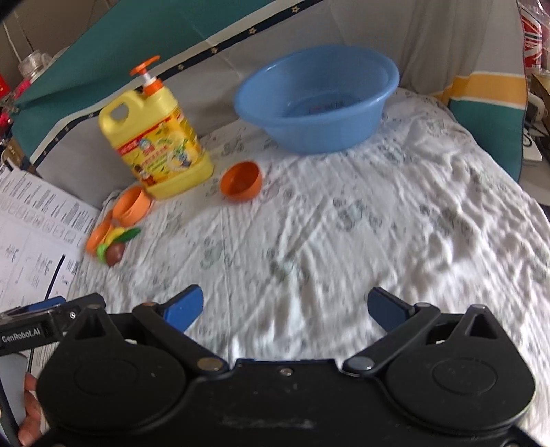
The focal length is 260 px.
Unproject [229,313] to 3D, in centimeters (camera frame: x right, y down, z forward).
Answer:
(-6.2, 9.8, 27.7)

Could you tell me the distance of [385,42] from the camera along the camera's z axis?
0.39 m

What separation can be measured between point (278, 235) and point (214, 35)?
1.357 ft

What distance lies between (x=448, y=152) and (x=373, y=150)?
11.6 centimetres

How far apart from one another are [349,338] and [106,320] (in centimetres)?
20.3

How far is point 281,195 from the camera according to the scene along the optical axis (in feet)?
1.21

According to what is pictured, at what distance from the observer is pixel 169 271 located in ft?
1.16

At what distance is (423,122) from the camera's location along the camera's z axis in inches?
13.86

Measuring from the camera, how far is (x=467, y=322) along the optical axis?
66 mm

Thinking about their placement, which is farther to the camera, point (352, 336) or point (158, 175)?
point (158, 175)

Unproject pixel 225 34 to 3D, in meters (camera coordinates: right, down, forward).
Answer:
(-0.115, -0.379, 0.387)

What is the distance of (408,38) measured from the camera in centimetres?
36.8

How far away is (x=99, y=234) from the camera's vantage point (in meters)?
0.50

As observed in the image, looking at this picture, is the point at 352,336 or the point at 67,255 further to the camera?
the point at 67,255

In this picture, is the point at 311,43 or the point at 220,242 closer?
the point at 220,242

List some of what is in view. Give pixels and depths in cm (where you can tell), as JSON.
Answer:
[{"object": "light orange bowl", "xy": [132, 205]}, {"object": "yellow detergent jug", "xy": [156, 136], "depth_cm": 38.1}, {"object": "blue basin", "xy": [315, 98], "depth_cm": 48.6}, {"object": "orange plate", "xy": [98, 234], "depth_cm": 50.3}, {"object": "dark orange bowl", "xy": [241, 181], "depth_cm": 39.8}]

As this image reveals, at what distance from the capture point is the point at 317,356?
0.21 meters

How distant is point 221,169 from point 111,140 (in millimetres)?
226
